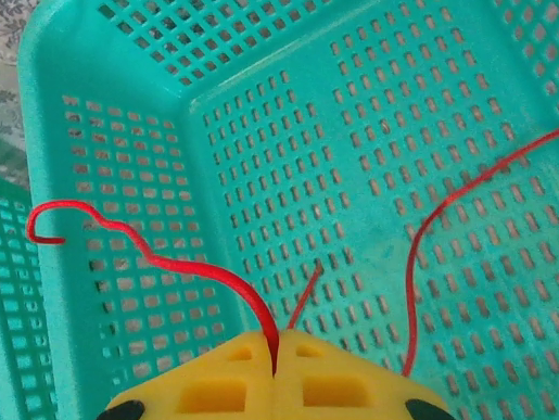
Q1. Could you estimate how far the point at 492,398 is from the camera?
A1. About 202 mm

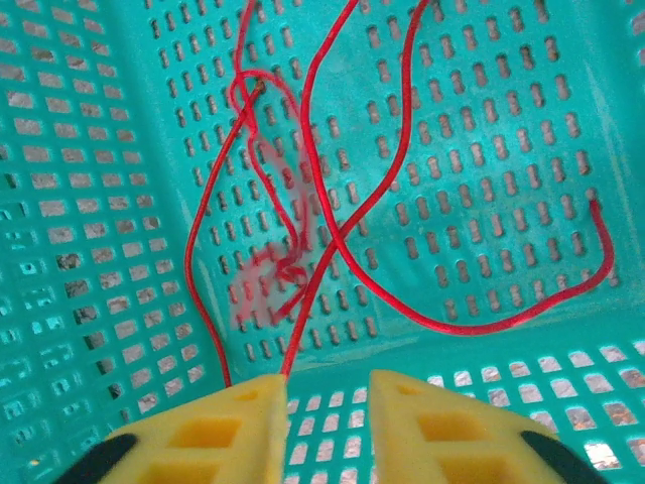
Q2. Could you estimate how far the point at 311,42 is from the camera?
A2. About 172 mm

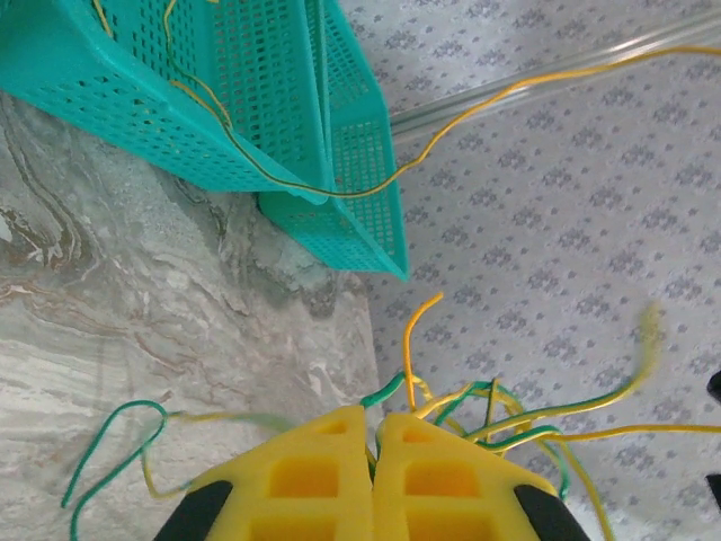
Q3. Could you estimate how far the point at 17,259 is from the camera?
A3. About 235 mm

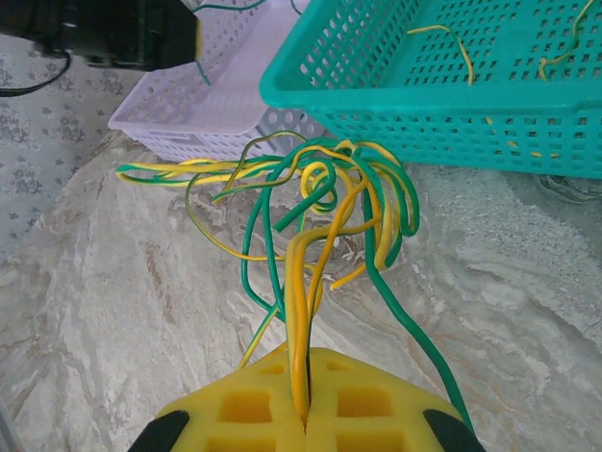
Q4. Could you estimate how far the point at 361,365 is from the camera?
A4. About 81 mm

